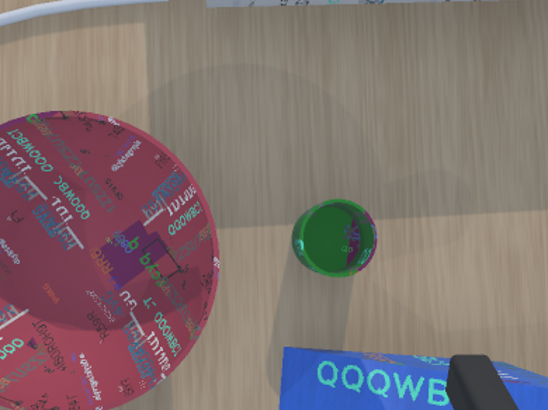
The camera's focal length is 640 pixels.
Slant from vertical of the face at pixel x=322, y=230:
90°
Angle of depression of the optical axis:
81°
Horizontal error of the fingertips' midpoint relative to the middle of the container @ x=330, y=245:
6.9 centimetres
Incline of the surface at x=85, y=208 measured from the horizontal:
0°
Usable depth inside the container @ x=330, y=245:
1.9 centimetres
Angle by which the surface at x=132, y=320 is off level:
46°
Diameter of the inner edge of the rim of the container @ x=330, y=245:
3.0 centimetres
